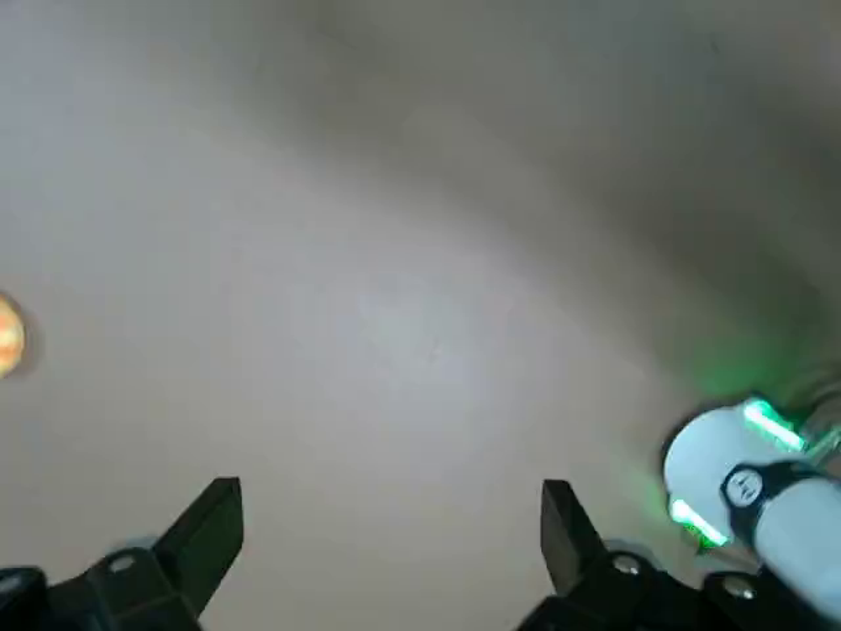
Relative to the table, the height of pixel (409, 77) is 0.000 meters.
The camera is 0.552 meters above the table.
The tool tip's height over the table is 0.413 meters.
